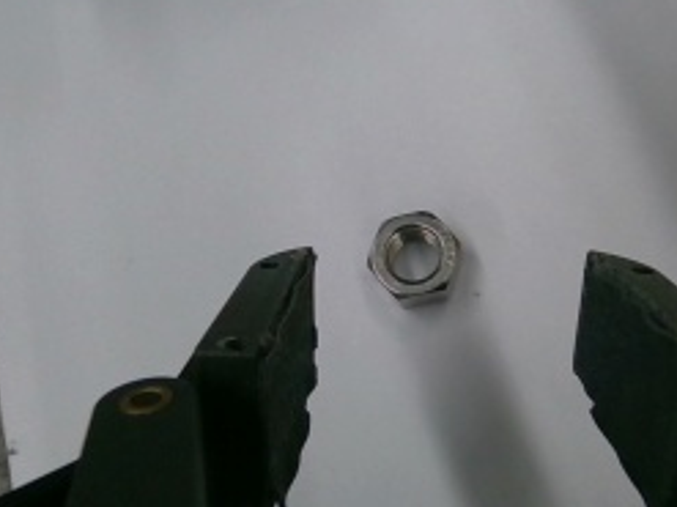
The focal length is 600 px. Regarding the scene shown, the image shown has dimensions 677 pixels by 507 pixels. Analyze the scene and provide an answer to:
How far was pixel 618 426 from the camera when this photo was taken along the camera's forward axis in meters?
0.08

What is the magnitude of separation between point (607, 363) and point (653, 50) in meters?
0.11

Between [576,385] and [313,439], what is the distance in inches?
2.56

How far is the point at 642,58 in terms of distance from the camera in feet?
0.52

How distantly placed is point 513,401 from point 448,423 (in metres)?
0.02

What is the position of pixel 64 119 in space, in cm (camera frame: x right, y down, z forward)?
(-8.6, -4.2, 19.5)

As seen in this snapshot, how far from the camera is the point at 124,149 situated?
187mm

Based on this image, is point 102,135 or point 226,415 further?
point 102,135

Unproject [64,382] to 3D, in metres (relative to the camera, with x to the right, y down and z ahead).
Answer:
(-0.074, 0.035, 0.168)

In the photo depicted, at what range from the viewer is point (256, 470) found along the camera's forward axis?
0.240 ft

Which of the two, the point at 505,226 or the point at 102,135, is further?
the point at 102,135

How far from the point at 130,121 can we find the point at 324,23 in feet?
0.22

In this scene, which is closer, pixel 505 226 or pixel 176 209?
pixel 505 226

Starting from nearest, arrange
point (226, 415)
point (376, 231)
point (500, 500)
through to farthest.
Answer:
point (226, 415), point (500, 500), point (376, 231)

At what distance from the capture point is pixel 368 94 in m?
0.17

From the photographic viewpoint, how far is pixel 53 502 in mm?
67

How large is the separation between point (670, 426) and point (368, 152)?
0.12 meters

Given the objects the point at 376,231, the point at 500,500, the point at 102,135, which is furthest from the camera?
the point at 102,135

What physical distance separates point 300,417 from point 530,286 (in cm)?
8.1

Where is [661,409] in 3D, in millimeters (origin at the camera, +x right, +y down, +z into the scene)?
(41, 20, 72)

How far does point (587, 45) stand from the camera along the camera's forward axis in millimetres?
162

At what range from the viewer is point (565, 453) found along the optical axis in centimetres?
13.4

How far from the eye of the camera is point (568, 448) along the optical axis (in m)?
0.13
